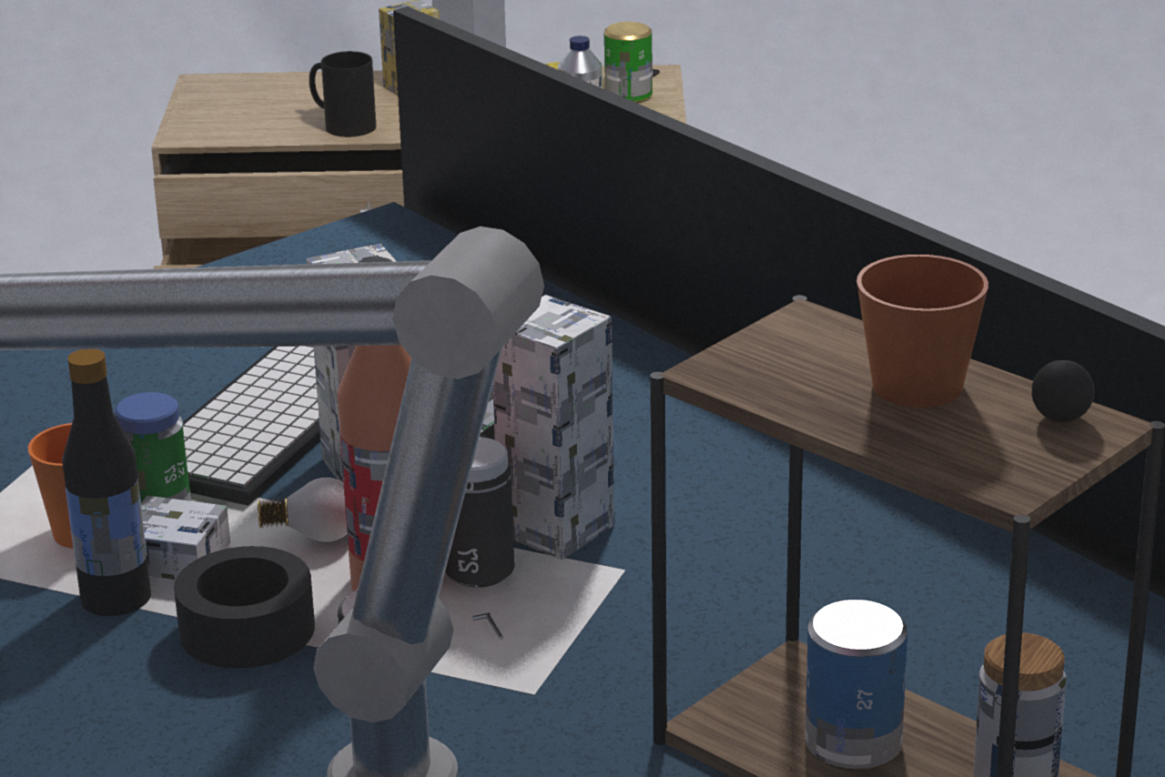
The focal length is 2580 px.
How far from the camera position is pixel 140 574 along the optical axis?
217.7 cm

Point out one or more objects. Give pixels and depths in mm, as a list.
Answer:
- bulb (310, 510): 2245 mm

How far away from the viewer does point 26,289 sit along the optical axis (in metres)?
1.851

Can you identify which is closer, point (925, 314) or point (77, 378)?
point (925, 314)

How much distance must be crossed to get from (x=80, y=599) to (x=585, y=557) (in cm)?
43.5

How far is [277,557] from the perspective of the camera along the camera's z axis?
216.5 cm

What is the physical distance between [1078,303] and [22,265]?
3.055m

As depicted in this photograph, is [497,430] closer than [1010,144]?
Yes

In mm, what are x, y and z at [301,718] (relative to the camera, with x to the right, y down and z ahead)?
(-222, 261, 2041)

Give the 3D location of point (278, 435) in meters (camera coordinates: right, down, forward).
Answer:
(-0.285, 0.044, 2.422)

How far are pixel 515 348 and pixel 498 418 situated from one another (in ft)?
0.258

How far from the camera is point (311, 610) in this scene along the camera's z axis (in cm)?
213.8

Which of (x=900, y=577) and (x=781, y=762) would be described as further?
(x=900, y=577)

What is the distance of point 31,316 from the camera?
1.845 m

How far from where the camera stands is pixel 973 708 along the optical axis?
80.11 inches

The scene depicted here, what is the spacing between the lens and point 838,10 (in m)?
6.006

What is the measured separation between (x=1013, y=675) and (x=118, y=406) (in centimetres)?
91.5

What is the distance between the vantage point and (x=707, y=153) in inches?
98.40
